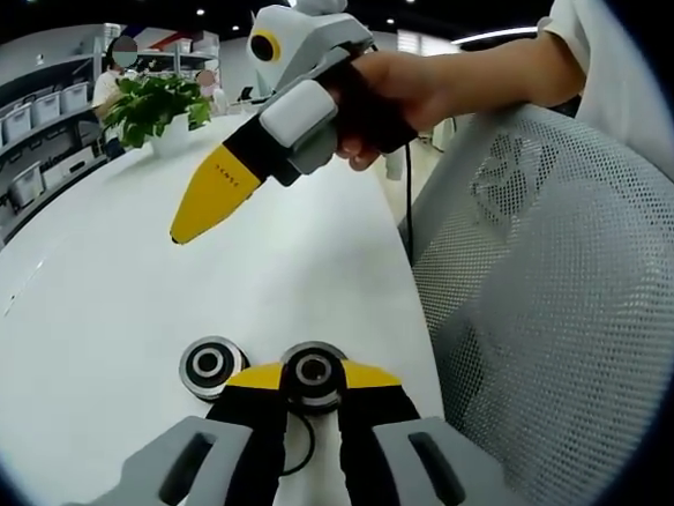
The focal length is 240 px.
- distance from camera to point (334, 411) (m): 0.118
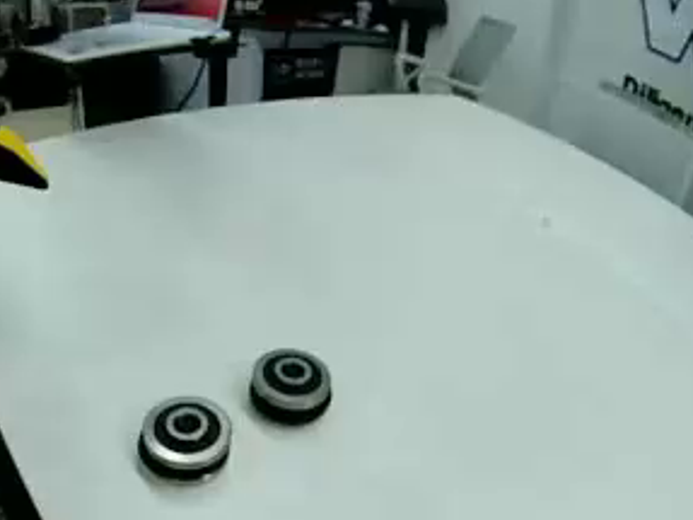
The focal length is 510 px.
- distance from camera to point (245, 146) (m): 0.641
